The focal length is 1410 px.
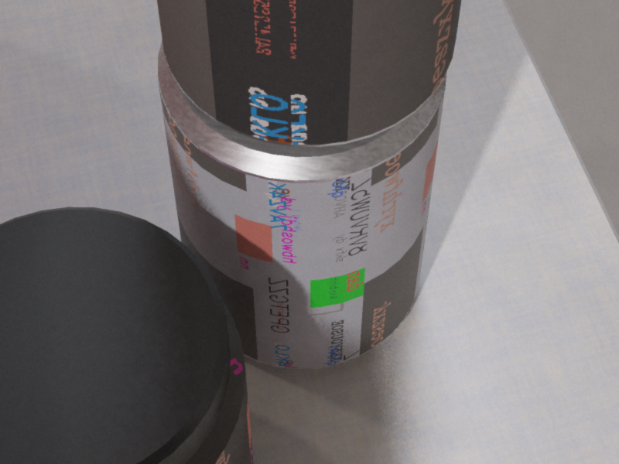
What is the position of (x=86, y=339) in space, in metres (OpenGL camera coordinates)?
(-0.052, -0.025, -0.329)

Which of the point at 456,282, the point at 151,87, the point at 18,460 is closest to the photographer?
the point at 18,460

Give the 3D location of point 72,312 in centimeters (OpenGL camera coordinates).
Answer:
(-5.6, -1.9, -33.3)

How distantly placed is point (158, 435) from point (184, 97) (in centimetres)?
8.5

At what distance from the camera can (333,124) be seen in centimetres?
32.9

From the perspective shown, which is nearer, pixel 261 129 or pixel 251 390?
pixel 261 129

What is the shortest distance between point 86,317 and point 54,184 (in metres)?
0.14

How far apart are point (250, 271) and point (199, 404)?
0.227ft

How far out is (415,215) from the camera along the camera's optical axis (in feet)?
1.26

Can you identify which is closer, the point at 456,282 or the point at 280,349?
the point at 280,349

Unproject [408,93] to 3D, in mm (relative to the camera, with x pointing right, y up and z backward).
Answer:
(23, 33, -332)

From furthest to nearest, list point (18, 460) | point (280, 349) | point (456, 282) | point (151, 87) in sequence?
point (151, 87), point (456, 282), point (280, 349), point (18, 460)

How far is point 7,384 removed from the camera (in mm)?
323

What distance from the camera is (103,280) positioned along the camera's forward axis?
0.34 meters

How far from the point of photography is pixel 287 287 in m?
0.39

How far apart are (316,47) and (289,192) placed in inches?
2.00

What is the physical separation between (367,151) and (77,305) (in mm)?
79

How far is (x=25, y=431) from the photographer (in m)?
0.32

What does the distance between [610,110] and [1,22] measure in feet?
3.82

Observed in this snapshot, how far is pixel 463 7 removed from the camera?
509mm

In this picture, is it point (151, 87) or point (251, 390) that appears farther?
point (151, 87)

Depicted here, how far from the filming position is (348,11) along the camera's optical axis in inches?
11.65

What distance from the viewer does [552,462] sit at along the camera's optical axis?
0.42 meters
